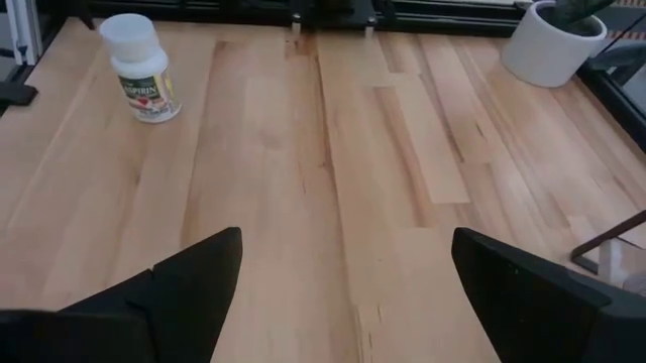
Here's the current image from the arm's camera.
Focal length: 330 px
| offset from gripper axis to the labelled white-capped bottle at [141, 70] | 17.4 centimetres left and 4.9 centimetres up. |
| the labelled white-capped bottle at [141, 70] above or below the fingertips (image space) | Above. |
